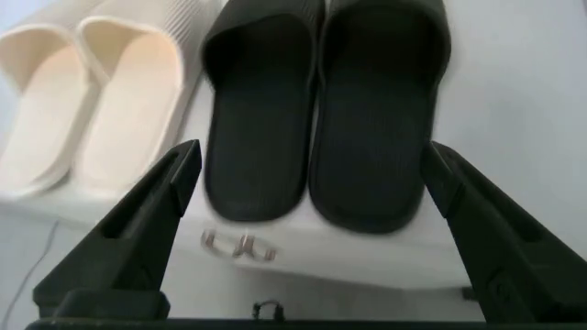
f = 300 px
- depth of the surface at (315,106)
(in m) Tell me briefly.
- That's 0.271 m.
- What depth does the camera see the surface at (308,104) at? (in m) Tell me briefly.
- It's about 0.265 m away.
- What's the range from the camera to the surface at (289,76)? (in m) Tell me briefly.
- 0.276 m or so.
